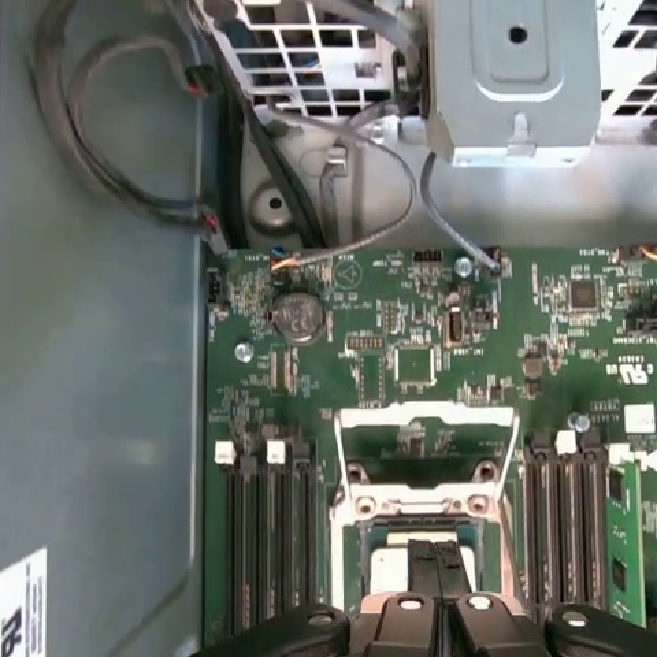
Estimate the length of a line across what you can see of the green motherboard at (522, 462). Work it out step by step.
True size ≈ 14.6 cm
Edges: (522, 249), (522, 600)
Size in pixels = 600 - 249 = 351 px
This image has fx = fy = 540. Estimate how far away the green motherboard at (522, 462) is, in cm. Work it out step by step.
Distance = focal length × true size / size in pixels = 540 × 14.6 / 351 = 22.5 cm
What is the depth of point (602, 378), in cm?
23.3
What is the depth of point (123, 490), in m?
0.166
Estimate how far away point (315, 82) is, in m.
0.217
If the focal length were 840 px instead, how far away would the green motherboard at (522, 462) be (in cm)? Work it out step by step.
Distance = focal length × true size / size in pixels = 840 × 14.6 / 351 = 34.9 cm
